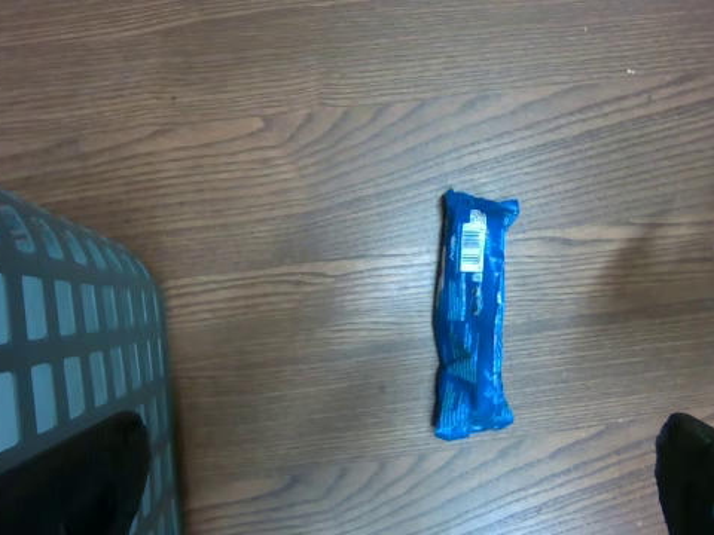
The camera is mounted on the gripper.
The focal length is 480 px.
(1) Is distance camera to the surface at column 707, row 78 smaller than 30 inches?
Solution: Yes.
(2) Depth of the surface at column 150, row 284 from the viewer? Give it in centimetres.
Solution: ~36.6 centimetres.
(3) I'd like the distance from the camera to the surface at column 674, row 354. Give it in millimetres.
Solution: ~378 millimetres.
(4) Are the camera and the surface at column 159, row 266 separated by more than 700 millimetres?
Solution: No.
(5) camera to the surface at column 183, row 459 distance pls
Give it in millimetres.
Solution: ~387 millimetres.
